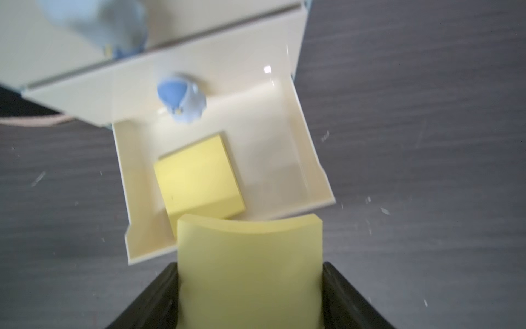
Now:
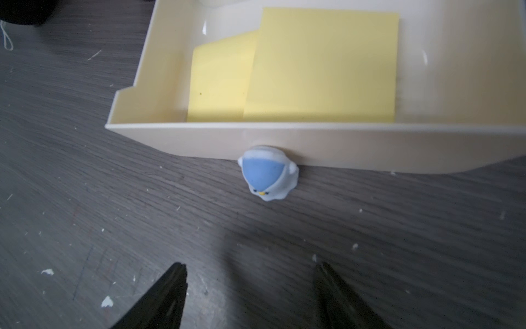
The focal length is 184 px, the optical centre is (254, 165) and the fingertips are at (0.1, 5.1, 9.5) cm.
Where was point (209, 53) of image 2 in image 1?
[168, 167]
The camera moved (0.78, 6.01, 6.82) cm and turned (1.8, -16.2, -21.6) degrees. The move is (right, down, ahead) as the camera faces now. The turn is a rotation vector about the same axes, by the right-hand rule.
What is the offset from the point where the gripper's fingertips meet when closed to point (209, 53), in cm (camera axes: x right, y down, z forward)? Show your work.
In image 1: (168, 167)
Lens distortion: small
With the camera's turn undone = (168, 167) rotated by (-1.8, 16.2, 21.6) degrees = (228, 152)
Shift in y = 152 - 53 = 99 px
Pixels from centre = 152 - 165 = -13 px
Depth = (focal length × move down - pixels from centre × move ahead) / shift = (184 × 6.01 - (-13) × 6.82) / 99 = (1105.84 - (-88.66)) / 99 = 1194.5 / 99 = 12.1 cm
Right of the camera ≈ -2.9 cm
Down from the camera ≈ -6.8 cm
Offset = (right, down, depth) - fingertips = (-2.9, -6.8, 12.1) - (0.1, 5.1, 9.5) = (-3.0, -11.9, 2.6) cm
Would closing now pinch that exact spot? no
